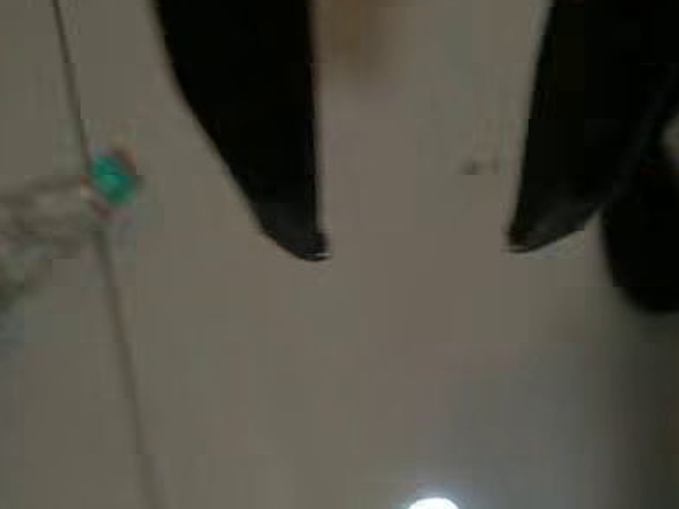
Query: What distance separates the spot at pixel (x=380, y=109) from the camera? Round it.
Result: about 0.44 m
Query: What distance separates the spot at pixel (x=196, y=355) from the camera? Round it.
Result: about 0.43 m
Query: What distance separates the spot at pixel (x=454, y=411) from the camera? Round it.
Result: about 0.42 m
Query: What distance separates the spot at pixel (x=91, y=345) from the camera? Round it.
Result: about 0.44 m
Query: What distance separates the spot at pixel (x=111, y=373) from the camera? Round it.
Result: about 0.43 m
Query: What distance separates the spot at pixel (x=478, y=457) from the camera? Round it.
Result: about 0.42 m
